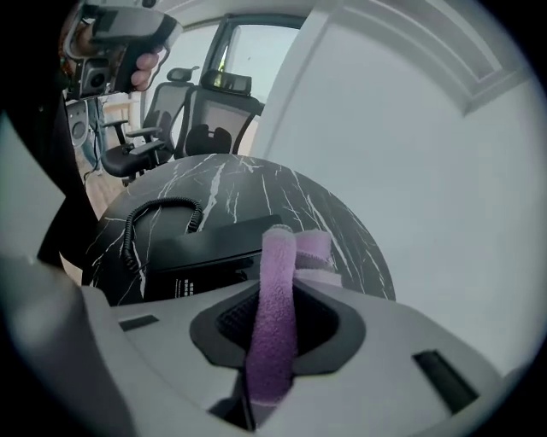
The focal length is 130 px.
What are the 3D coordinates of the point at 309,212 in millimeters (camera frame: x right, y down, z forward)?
(104, -17, 387)

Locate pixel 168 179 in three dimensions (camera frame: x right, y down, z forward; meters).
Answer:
(-0.271, -0.096, 0.265)

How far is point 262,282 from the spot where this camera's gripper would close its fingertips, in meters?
0.019

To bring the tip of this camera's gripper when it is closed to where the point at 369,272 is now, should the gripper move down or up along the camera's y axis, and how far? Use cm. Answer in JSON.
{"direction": "down", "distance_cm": 9.9}

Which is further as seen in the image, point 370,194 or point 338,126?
point 370,194

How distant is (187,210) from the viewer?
232mm

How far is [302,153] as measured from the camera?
2.356 feet

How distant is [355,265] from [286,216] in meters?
0.223

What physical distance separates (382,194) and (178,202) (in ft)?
3.111

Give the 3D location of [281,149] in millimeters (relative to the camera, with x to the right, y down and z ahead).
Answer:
(36, -427, 755)

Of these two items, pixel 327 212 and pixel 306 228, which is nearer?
pixel 306 228

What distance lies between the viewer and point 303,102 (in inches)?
21.88

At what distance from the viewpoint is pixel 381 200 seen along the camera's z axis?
2.166 feet

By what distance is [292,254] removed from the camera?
9.6 cm

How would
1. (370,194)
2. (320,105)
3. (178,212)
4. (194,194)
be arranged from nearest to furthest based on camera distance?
(178,212), (194,194), (320,105), (370,194)

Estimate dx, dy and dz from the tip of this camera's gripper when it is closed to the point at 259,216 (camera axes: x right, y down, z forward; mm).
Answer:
(-31, -56, 190)

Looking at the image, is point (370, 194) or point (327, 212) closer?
point (327, 212)

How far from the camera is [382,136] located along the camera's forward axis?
0.495m

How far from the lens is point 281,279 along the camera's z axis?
0.287 ft

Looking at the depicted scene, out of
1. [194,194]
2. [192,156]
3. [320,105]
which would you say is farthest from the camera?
[320,105]

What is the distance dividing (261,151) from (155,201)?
0.718 metres

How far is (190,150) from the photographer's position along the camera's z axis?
0.760m

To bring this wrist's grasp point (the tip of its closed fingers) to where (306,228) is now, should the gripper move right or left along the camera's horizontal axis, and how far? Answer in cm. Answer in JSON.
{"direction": "right", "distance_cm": 8.6}

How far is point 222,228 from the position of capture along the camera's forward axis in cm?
15.8

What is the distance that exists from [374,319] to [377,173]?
83.0cm

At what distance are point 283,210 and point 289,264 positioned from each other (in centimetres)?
25.8

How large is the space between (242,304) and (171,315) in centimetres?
4.0
